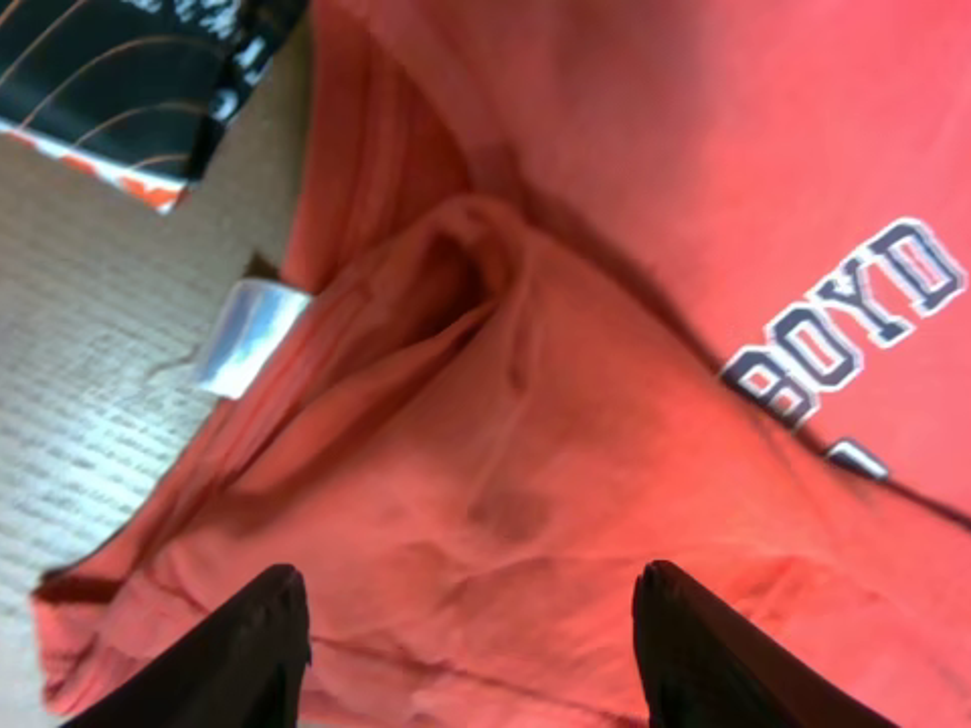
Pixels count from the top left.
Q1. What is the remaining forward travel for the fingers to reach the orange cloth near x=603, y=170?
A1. 12.0 cm

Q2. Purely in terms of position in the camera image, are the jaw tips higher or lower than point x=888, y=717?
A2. higher

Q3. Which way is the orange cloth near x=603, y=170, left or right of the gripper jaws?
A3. right

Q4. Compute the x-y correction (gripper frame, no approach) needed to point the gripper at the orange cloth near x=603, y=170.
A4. 3.8 cm right, 4.0 cm up

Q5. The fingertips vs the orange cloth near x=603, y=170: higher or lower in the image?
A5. lower

